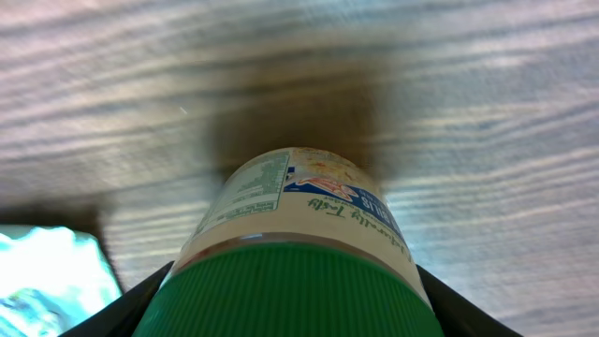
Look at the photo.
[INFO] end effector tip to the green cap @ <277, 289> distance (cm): 4.2
